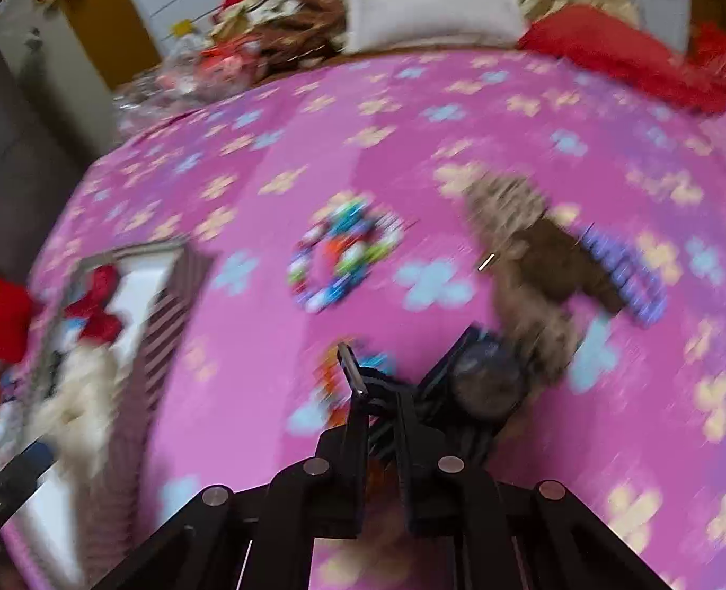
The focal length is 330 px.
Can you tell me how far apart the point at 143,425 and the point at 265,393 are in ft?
0.321

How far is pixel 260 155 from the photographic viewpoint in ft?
1.080

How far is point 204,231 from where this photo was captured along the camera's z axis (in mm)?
277

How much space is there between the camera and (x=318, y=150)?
300 millimetres

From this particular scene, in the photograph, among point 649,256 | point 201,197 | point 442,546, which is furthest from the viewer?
point 201,197

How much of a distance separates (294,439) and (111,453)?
125 millimetres

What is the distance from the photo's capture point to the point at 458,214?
0.693ft

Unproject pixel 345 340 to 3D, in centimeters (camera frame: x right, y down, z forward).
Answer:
(-1.0, 2.5, 18.0)

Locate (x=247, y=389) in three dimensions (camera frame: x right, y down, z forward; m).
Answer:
(-0.069, 0.055, 0.178)

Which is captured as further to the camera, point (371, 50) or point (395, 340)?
point (371, 50)

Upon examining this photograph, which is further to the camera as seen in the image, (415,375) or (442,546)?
(415,375)

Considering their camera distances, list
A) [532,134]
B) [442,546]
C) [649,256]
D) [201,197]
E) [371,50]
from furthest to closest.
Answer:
[371,50], [201,197], [532,134], [649,256], [442,546]

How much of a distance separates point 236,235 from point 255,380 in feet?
0.441

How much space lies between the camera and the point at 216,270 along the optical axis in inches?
9.50

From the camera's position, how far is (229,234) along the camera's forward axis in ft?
0.859

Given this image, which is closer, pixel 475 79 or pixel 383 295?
pixel 383 295

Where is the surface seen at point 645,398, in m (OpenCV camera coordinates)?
(0.149, 0.051, 0.117)

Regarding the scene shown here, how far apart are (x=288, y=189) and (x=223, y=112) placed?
1.192 feet

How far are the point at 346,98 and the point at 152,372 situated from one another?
37.4 centimetres

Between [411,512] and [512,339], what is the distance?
9.7cm

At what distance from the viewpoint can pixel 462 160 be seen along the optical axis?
0.243 metres

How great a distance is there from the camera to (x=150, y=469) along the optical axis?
0.162m

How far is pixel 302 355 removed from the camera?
0.595 ft
